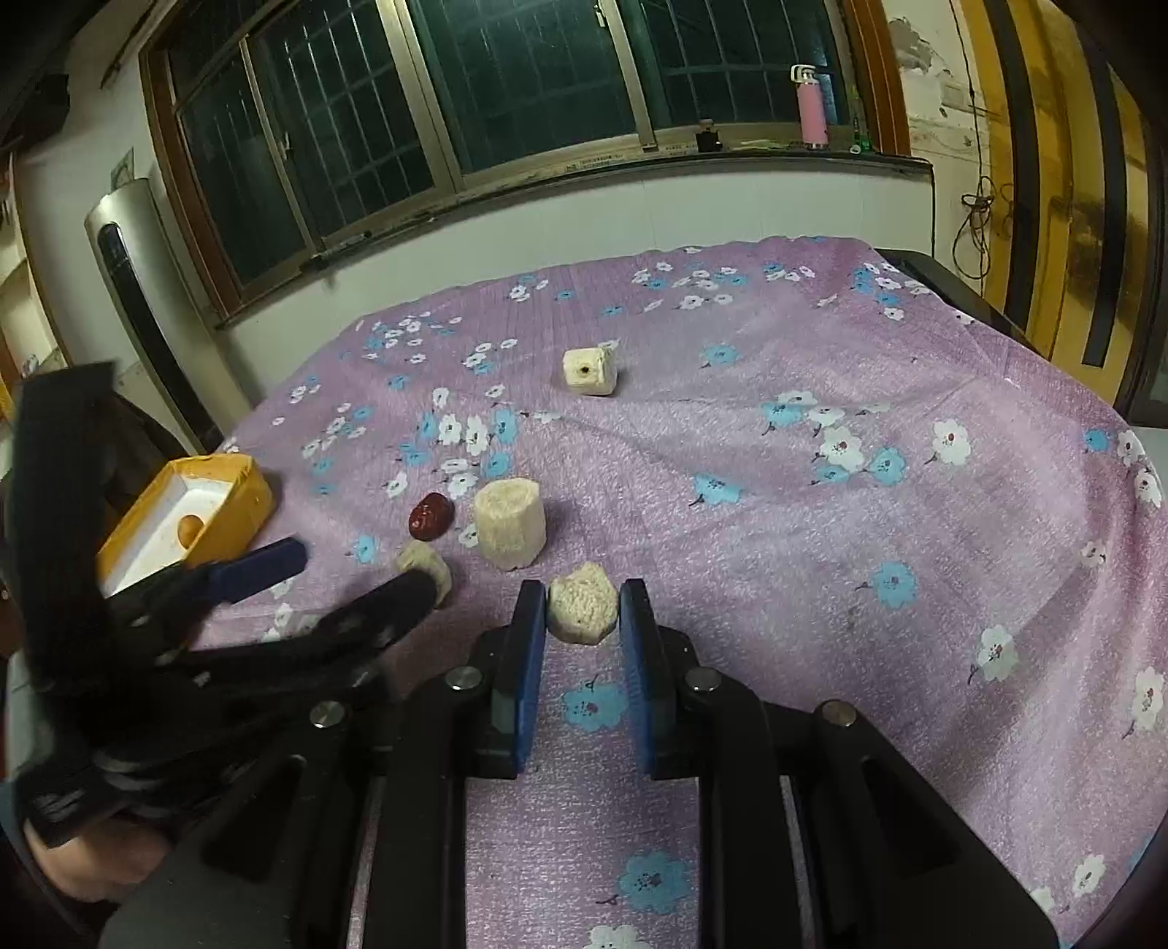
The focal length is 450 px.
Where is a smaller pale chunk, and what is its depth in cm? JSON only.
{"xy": [582, 601], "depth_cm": 11.1}
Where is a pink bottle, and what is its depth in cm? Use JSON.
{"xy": [817, 130], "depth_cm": 71.1}
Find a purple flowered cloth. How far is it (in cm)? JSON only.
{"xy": [869, 502], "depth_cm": 17.4}
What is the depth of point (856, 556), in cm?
15.8
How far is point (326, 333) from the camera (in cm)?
143.6
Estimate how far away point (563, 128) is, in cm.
98.1
